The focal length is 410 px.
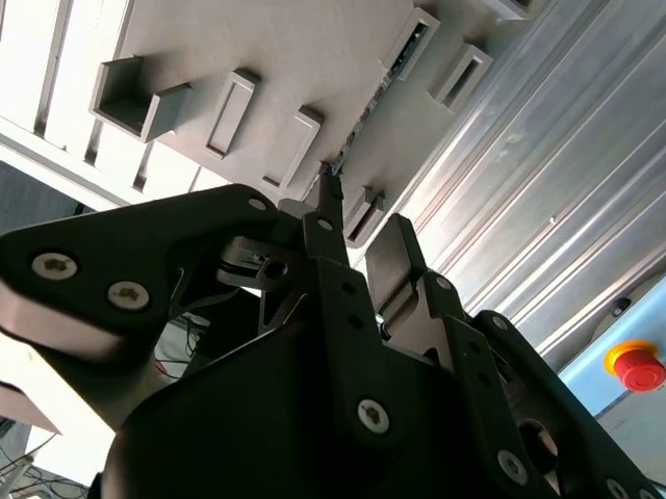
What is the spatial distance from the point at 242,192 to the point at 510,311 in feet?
0.959

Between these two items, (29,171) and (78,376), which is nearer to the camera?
(78,376)

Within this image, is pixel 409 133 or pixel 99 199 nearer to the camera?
pixel 409 133

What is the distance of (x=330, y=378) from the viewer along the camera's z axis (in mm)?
70

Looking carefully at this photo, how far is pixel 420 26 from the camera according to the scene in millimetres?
223

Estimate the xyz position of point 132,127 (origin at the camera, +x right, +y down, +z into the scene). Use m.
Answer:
(-0.123, -0.074, 0.253)

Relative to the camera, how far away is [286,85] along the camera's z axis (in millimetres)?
264

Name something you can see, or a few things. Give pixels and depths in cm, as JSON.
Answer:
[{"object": "red stop button", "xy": [635, 367], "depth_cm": 28.5}]

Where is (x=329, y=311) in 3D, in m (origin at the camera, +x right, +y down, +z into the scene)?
(0.000, 0.013, 0.083)

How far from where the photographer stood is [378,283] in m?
0.150

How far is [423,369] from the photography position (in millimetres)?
90

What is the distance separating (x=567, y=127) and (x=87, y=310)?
290 mm

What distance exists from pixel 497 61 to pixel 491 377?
224 mm

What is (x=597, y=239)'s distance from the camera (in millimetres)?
300

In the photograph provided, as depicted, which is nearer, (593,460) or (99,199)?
(593,460)

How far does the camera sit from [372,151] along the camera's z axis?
281mm

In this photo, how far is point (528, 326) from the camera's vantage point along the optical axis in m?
0.345

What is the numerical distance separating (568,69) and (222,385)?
0.906 ft
